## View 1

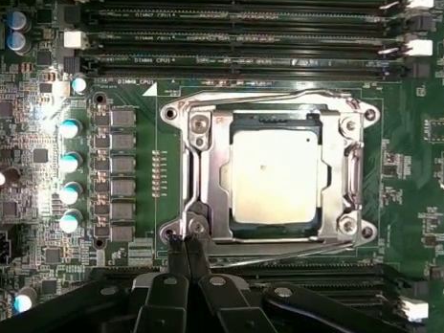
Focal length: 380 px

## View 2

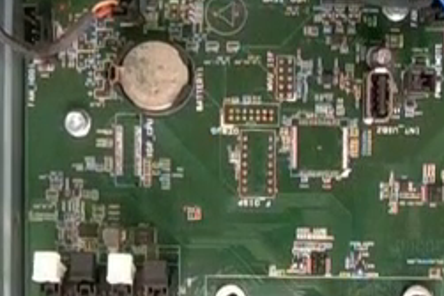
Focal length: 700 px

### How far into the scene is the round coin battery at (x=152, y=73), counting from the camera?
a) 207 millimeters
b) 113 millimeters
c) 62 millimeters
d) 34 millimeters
a

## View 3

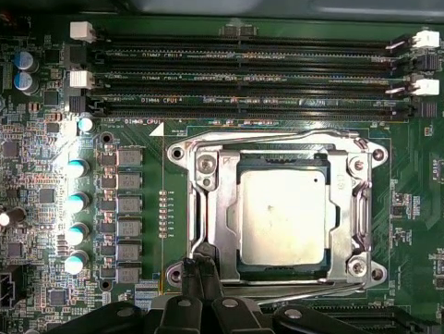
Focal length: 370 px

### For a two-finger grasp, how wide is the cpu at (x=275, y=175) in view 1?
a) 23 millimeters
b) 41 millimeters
b

